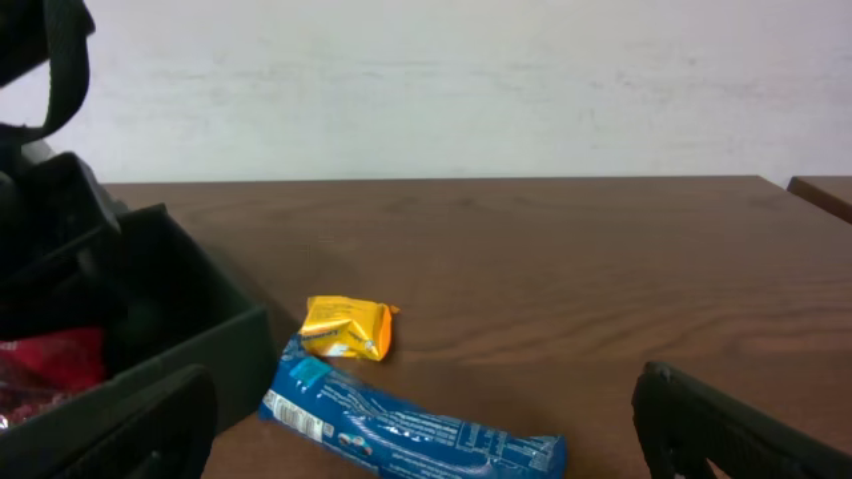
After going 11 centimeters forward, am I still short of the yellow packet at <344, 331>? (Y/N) Y.
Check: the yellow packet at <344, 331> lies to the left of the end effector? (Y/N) Y.
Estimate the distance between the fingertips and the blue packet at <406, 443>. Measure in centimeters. About 14.6 centimeters.
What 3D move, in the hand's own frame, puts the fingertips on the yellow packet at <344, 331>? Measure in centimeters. 5.7 centimeters left, 11.8 centimeters down and 18.0 centimeters forward.
